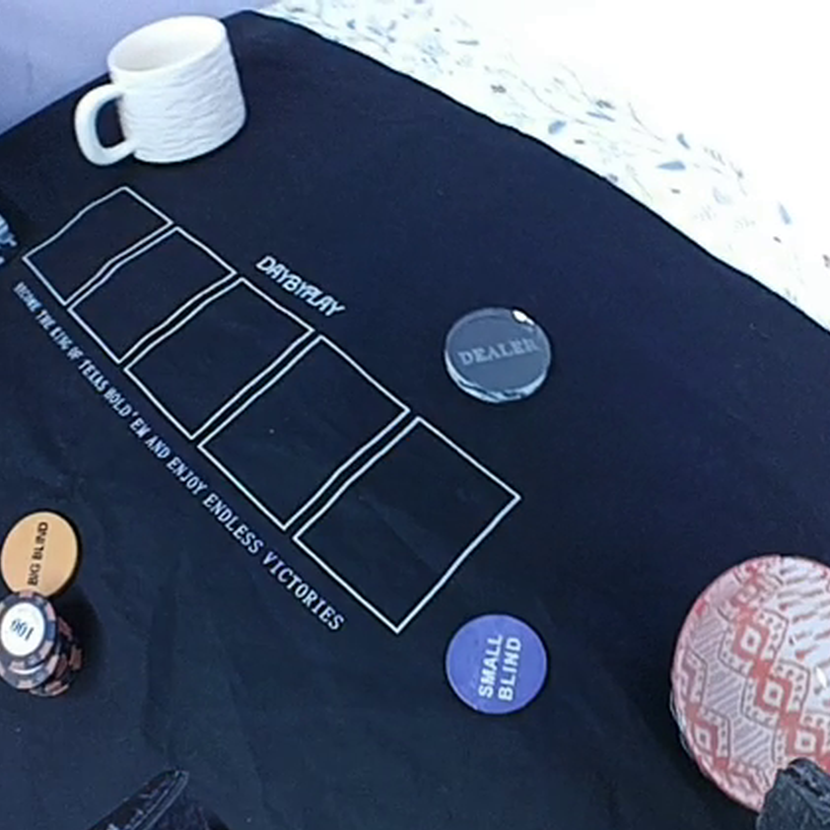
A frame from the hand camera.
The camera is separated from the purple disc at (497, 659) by 305 mm.
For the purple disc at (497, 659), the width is 47 mm.
